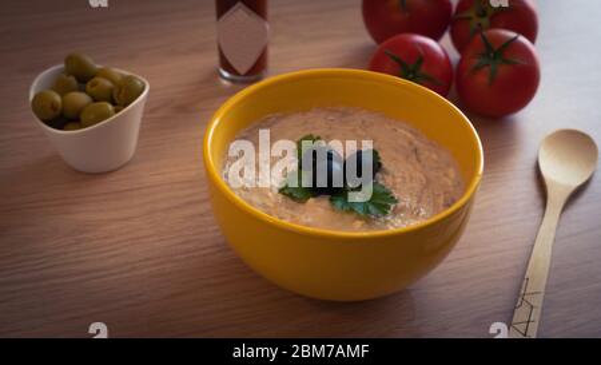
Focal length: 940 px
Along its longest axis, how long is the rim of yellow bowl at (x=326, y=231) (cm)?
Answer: About 14.3 centimetres.
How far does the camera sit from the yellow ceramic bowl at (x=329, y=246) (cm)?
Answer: About 46.1 centimetres.
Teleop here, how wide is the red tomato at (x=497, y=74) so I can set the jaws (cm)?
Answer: About 5.9 centimetres.
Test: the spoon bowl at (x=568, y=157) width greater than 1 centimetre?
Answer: Yes.
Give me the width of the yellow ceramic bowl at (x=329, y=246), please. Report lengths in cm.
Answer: About 13.6 centimetres.
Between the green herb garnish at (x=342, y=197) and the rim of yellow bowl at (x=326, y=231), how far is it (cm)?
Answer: About 5.2 centimetres.
